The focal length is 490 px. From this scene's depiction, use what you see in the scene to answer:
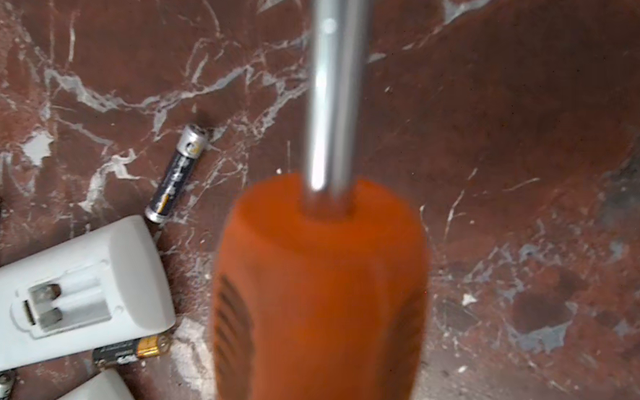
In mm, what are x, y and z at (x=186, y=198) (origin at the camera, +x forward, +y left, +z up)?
(209, 58, 0)

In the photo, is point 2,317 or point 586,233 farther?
point 2,317

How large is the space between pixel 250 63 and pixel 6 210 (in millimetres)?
161

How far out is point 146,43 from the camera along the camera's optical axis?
204 mm

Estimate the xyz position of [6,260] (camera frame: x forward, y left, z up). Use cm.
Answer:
(25.5, 17.2, -3.1)

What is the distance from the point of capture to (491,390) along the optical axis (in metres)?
0.17

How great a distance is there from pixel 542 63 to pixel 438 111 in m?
0.03

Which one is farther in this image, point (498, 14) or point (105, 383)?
point (105, 383)

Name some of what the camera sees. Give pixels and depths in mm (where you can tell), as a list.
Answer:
- screwdriver (317, 348)
- batteries (133, 350): 219 mm

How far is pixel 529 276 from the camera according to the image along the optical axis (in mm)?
165

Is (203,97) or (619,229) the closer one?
(619,229)

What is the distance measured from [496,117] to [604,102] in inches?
1.16

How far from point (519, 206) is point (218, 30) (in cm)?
12.6

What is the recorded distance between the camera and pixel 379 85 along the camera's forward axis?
0.570ft

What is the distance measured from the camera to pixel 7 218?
9.82 inches

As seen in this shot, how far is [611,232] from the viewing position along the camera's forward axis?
0.512ft

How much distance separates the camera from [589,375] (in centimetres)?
16.3

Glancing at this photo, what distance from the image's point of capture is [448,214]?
0.17m
